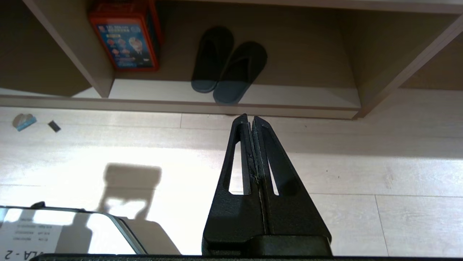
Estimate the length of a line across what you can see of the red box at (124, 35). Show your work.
True span ≈ 19.6 cm
Opposite edges: (98, 35), (162, 35)
Span in the image = 162 − 98 = 64 px
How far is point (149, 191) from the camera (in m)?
0.68
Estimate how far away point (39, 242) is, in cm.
38.5
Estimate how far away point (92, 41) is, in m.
0.61
